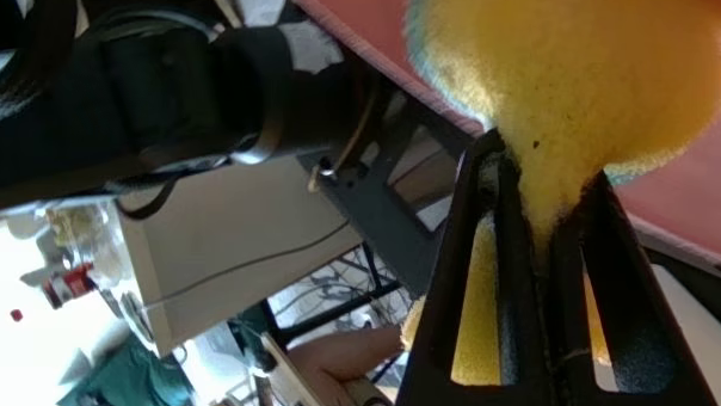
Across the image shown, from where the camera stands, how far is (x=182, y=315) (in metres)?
1.677

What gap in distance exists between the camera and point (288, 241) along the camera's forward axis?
1.718m

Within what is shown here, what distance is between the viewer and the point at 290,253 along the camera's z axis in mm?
1719

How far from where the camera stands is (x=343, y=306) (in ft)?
7.822

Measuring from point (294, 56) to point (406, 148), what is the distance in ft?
0.315

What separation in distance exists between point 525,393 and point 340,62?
0.416 meters

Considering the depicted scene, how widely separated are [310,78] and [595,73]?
0.364 meters

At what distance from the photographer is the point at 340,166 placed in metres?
0.536

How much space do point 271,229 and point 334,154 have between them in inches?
47.87

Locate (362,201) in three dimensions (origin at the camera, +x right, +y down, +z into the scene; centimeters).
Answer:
(0.2, -0.2, 55.0)

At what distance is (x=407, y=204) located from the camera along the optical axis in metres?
0.530

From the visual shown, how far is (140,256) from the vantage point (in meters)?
1.544

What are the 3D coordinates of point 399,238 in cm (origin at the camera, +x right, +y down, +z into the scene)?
(2.7, 2.3, 52.8)

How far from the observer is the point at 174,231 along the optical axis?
1.655 m

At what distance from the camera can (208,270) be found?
1.652 m

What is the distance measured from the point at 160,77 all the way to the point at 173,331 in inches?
52.86

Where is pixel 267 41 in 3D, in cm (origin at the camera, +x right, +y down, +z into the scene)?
(-5.4, -9.7, 46.9)
